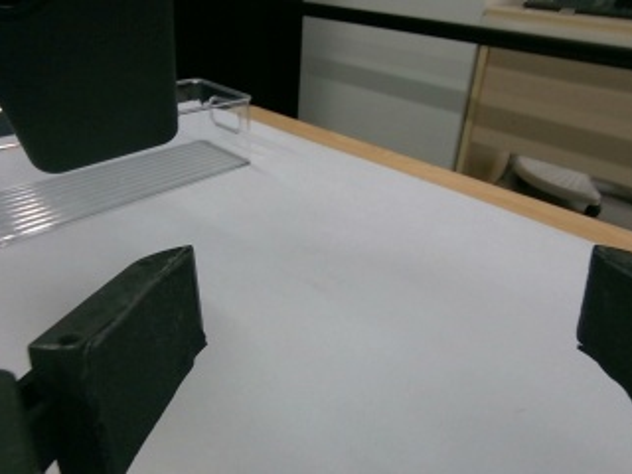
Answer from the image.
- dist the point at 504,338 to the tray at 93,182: 15.2 in
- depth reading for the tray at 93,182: 16.7 in
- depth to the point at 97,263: 12.7 in
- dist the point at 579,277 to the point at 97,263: 14.4 in
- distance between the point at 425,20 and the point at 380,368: 43.8 in
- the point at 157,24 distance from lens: 8.2 in
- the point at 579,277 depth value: 12.7 in
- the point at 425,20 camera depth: 43.8 in
